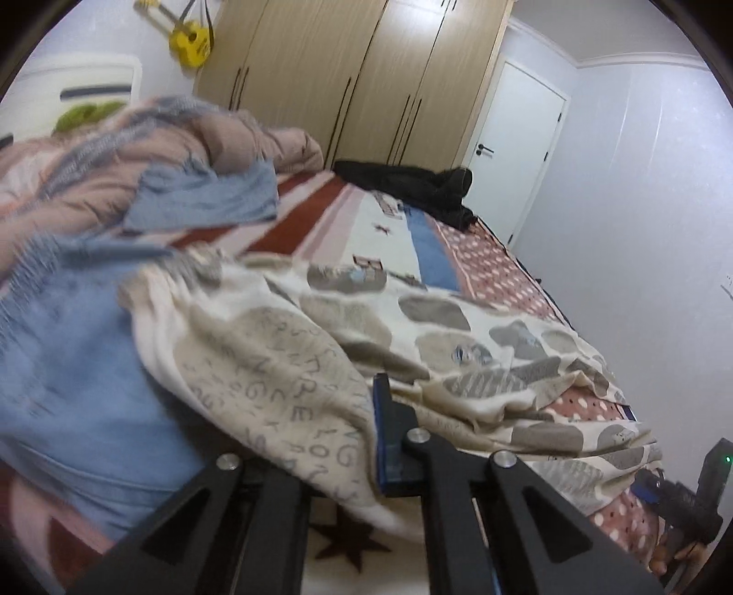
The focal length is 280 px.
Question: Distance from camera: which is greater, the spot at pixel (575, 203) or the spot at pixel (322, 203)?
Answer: spot at pixel (575, 203)

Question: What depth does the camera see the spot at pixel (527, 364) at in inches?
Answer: 12.5

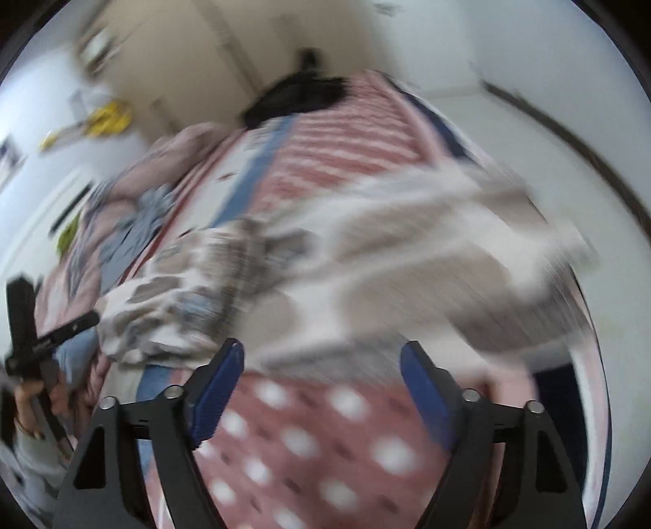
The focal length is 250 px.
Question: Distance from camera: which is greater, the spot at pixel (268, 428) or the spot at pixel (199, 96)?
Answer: spot at pixel (199, 96)

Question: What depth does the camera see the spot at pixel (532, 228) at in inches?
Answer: 5.6

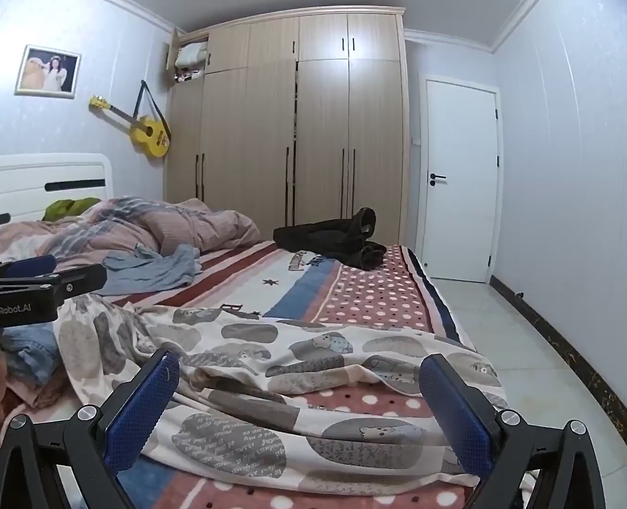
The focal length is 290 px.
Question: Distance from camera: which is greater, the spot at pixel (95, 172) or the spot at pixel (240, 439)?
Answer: spot at pixel (95, 172)

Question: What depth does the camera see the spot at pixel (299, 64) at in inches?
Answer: 77.1

